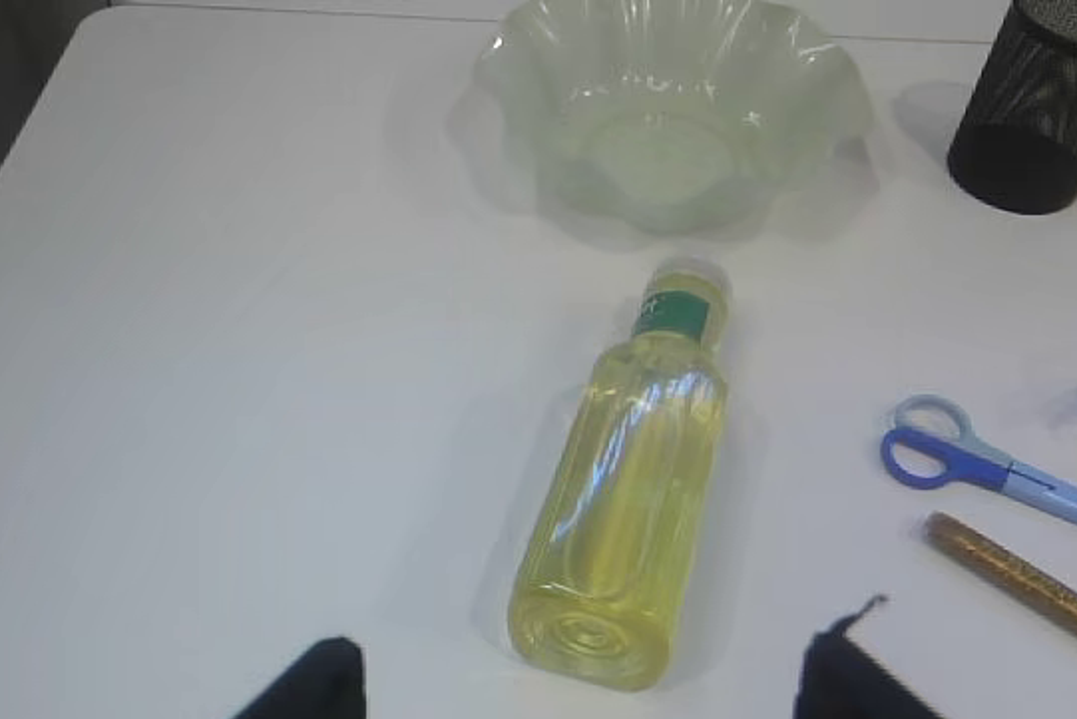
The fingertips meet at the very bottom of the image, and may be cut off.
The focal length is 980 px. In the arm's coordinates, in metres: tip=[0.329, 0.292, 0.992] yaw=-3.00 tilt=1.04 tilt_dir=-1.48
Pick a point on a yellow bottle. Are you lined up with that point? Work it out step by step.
Yellow bottle: pixel (634, 490)
Spot straight below the gripper: below the image
Offset right in the image: about 0.040 m
Offset up in the image: about 0.165 m
Image right, in the arm's axes = (cos(yaw), sin(yaw)) = (cos(-3.00), sin(-3.00)) = (-0.990, -0.141)
Image up, in the arm's axes = (-sin(yaw), cos(yaw)) = (0.141, -0.990)
Move = offset right * image right + offset up * image up = 0.040 * (-0.990, -0.141) + 0.165 * (0.141, -0.990) = (-0.016, -0.169) m
Goal = tip + move = (0.329, 0.292) + (-0.016, -0.169) = (0.313, 0.123) m
Length of the move = sqrt((-0.016)^2 + (-0.169)^2) = 0.170 m
Lined up (within 0.02 m)? 0.170 >= 0.02, so no
